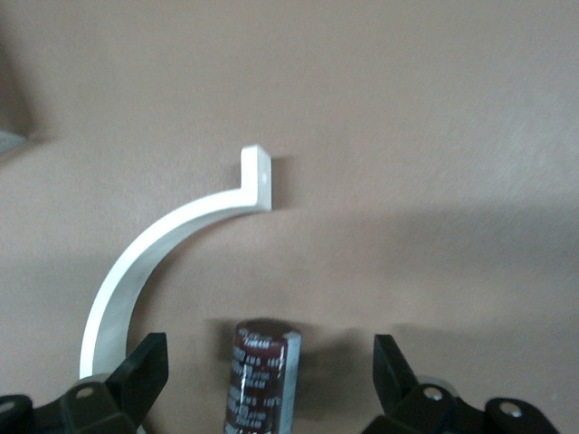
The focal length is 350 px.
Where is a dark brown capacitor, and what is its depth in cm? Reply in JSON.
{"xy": [262, 375], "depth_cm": 14.1}
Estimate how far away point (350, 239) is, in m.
0.164
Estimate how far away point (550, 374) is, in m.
0.152
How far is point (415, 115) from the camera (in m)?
0.160
